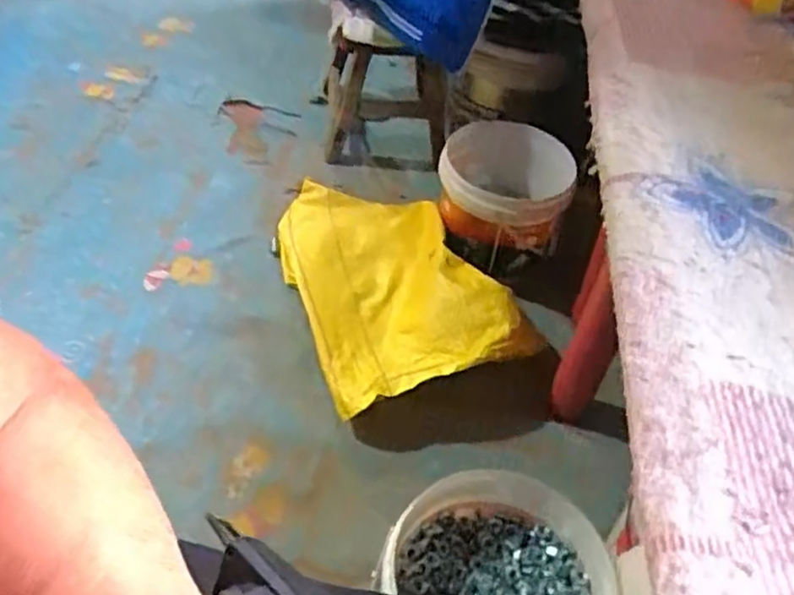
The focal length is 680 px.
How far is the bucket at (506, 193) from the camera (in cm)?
109.4
